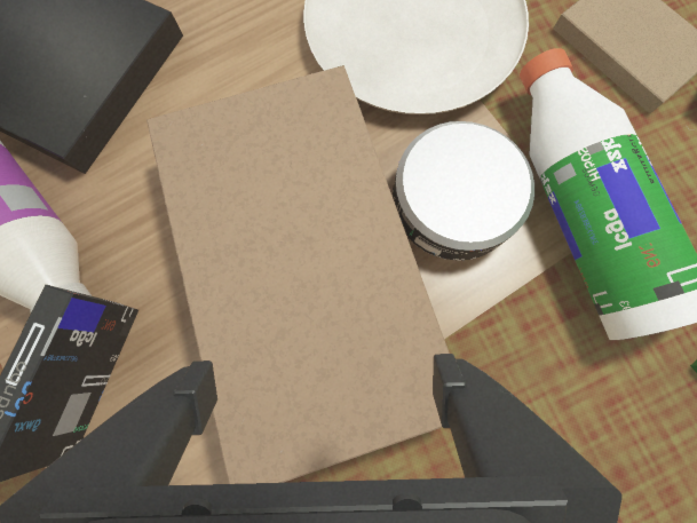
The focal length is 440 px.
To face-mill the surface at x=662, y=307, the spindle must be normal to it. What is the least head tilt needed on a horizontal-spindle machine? About 61 deg
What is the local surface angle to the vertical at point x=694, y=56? About 90 deg
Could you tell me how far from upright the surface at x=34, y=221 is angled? About 37 deg
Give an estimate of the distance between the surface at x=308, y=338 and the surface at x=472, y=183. About 13.3 centimeters
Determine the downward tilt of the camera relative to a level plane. About 77 deg
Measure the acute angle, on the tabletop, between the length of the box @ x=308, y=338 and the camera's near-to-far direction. About 15 deg
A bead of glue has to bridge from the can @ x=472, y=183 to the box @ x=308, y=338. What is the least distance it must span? About 0.6 centimeters
